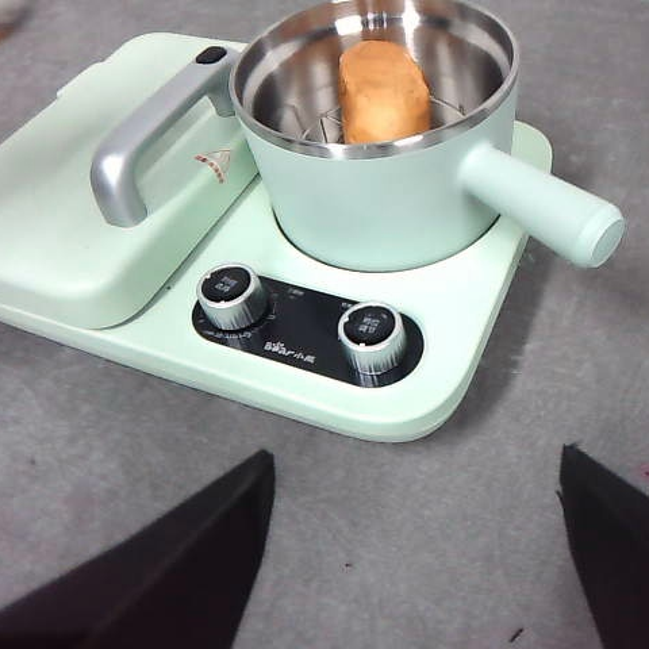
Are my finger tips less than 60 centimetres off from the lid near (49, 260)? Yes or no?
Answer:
yes
